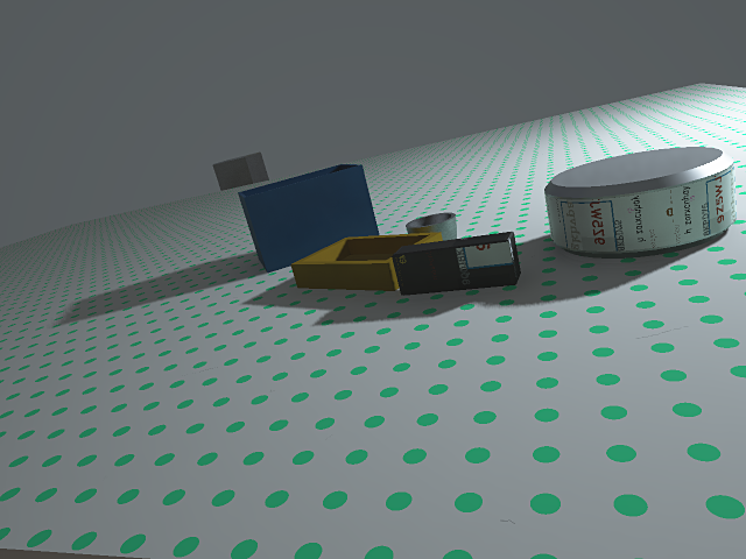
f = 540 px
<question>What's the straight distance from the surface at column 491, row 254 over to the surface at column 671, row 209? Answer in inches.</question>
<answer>3.1</answer>
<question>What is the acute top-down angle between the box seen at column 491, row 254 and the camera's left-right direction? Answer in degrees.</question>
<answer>22</answer>
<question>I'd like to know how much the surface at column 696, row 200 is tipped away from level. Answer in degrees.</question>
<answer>90</answer>
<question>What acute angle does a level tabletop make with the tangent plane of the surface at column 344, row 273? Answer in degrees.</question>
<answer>90</answer>
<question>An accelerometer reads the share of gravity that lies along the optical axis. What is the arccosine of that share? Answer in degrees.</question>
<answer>73</answer>
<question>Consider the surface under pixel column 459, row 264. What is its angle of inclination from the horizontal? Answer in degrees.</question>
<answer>90</answer>
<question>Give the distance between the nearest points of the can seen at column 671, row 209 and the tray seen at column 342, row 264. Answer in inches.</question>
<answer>2.4</answer>
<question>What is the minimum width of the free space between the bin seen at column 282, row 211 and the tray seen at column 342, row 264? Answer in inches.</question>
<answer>1.4</answer>
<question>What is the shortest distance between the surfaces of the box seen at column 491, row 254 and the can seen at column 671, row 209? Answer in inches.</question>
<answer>1.1</answer>
